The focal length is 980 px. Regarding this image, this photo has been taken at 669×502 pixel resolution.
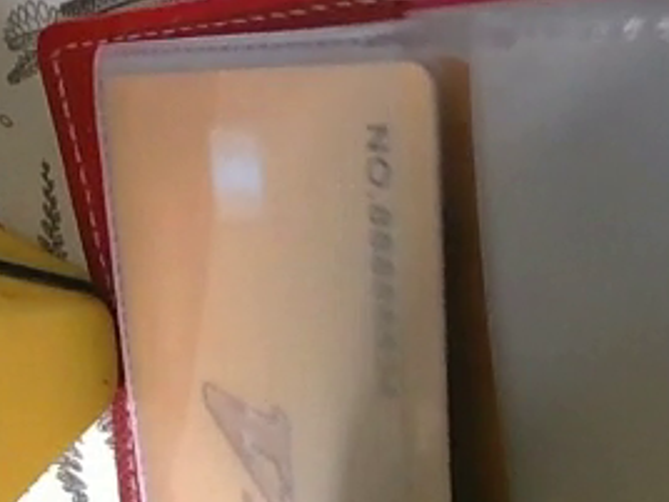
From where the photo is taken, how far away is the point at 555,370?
0.086 m

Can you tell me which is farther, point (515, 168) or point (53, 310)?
point (53, 310)

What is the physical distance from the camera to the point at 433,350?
0.289 feet

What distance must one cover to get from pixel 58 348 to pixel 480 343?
0.194 feet

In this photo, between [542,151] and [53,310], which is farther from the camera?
[53,310]

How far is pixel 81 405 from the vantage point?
129 mm

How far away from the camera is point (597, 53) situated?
0.077 m

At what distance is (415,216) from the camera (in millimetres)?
85

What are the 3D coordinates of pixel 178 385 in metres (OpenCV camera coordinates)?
(-0.019, 0.016, 0.120)

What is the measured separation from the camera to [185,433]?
0.397 feet

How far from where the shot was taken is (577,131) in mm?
79

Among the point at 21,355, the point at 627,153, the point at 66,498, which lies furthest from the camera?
the point at 66,498

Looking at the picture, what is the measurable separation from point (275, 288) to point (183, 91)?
0.93 inches

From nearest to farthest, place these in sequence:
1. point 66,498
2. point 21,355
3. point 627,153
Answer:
point 627,153 < point 21,355 < point 66,498

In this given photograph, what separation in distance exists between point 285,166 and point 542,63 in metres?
0.028

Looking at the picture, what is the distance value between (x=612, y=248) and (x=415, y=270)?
0.017 metres

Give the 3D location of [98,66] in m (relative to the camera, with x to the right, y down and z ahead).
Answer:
(-0.028, -0.022, 0.117)

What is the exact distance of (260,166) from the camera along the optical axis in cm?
9.8

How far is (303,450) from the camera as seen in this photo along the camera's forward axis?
0.105m

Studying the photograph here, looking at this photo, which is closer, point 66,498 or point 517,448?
point 517,448

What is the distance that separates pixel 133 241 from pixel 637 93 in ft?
0.214

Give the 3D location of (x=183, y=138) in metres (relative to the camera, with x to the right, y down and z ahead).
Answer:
(-0.016, -0.012, 0.106)
